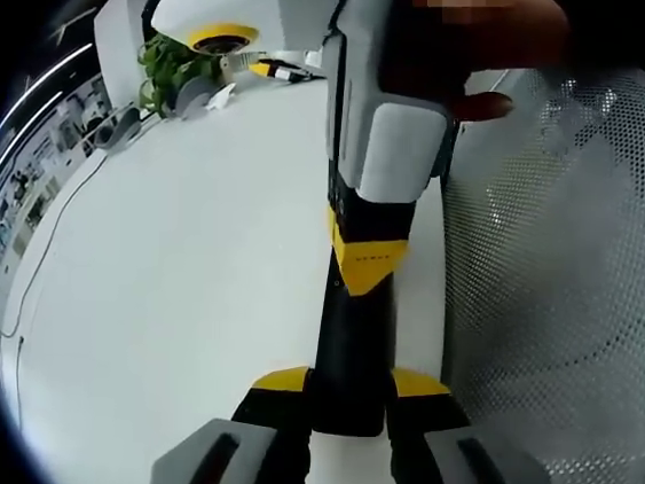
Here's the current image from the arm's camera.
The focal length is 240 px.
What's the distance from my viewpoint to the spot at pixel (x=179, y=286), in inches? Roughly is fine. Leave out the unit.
6

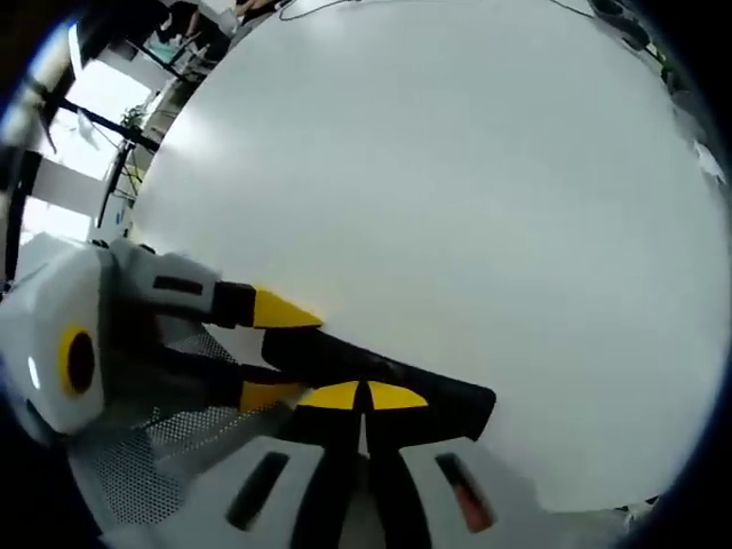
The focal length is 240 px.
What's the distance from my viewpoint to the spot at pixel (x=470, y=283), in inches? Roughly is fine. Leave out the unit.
5

